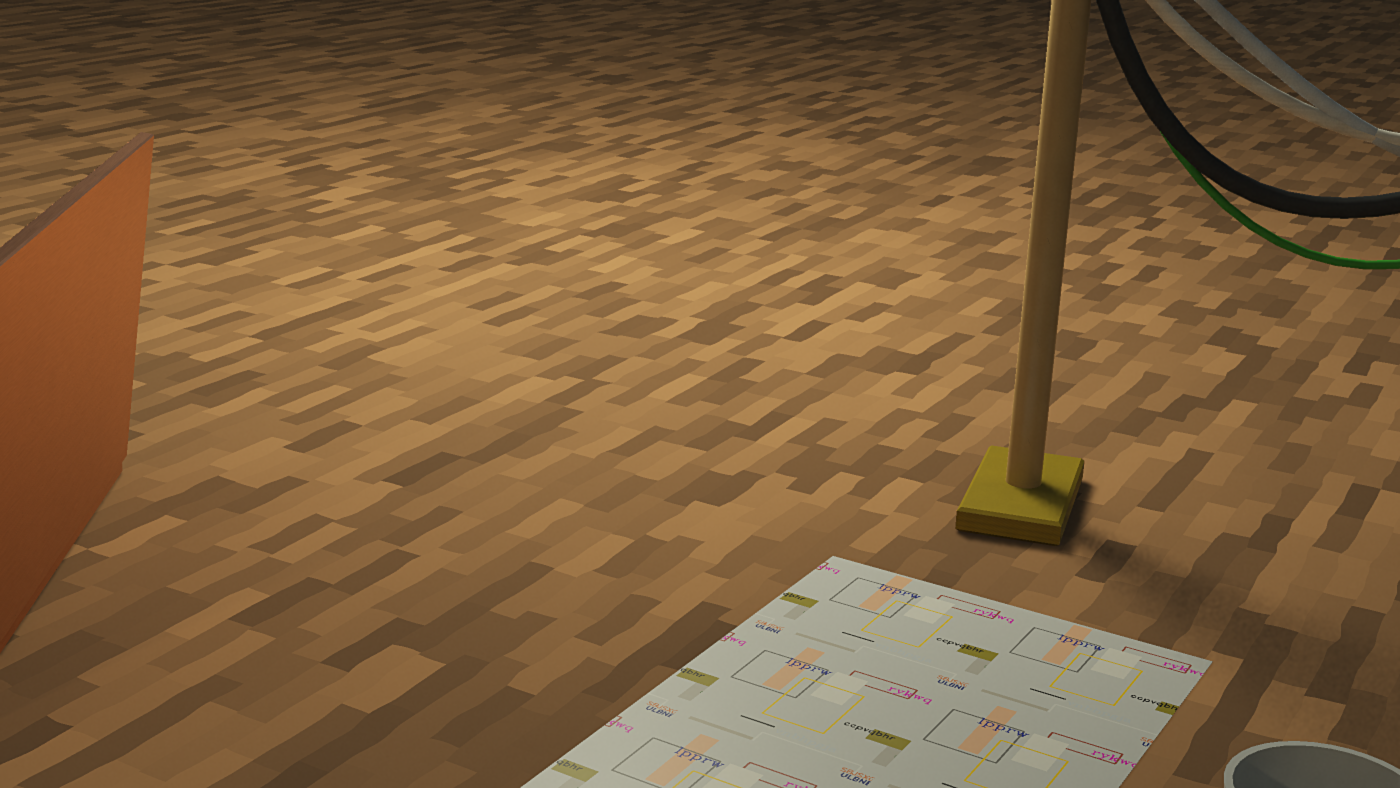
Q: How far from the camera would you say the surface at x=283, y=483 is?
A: 104.8 cm
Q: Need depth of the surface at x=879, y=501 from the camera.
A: 105.1 cm
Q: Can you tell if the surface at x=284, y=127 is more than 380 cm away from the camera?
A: No
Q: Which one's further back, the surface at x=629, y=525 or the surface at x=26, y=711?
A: The surface at x=629, y=525
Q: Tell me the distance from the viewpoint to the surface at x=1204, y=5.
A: 93.0 cm
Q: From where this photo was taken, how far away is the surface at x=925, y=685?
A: 84.3 cm
